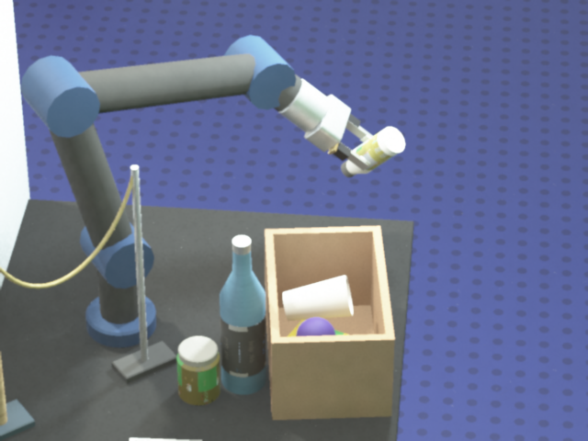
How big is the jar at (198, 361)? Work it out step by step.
Physical size ≈ 11.6 cm
Opposite edges: (198, 336), (198, 405)
Size in pixels = 405 - 336 = 69 px
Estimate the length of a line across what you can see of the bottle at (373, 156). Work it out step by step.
Physical size ≈ 4.7 cm
Opposite edges: (364, 142), (379, 164)
Size in pixels = sqrt((379 - 364)^2 + (164 - 142)^2) = 27 px
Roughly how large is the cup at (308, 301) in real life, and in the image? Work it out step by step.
Physical size ≈ 11.5 cm
Opposite edges: (284, 306), (350, 295)
Size in pixels = sqrt((350 - 284)^2 + (306 - 295)^2) = 67 px
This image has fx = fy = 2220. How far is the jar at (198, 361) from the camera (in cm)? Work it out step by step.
Depth = focal length * physical size / size in pixels = 2220 * 11.6 / 69 = 373.2 cm
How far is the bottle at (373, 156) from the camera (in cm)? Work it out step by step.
Depth = focal length * physical size / size in pixels = 2220 * 4.7 / 27 = 386.4 cm
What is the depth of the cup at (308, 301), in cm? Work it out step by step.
Depth = focal length * physical size / size in pixels = 2220 * 11.5 / 67 = 381.0 cm
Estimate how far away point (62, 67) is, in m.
3.53
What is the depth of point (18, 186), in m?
4.09
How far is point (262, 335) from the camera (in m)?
3.70
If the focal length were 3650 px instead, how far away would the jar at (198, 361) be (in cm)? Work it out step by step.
Depth = focal length * physical size / size in pixels = 3650 * 11.6 / 69 = 613.6 cm
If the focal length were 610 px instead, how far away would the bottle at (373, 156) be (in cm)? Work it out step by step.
Depth = focal length * physical size / size in pixels = 610 * 4.7 / 27 = 106.2 cm
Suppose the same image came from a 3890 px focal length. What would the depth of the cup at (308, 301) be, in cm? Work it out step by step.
Depth = focal length * physical size / size in pixels = 3890 * 11.5 / 67 = 667.7 cm
